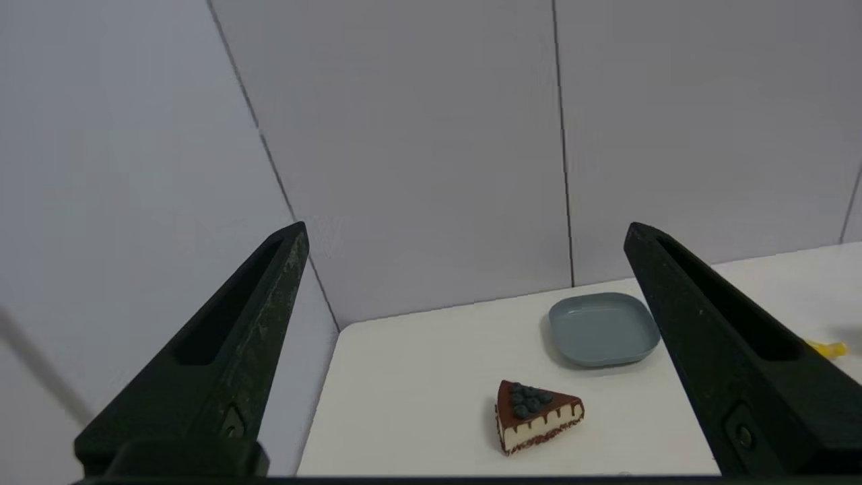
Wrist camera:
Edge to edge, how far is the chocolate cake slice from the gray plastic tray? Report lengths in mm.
88 mm
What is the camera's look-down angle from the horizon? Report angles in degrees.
27°
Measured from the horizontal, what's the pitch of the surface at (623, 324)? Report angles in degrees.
8°
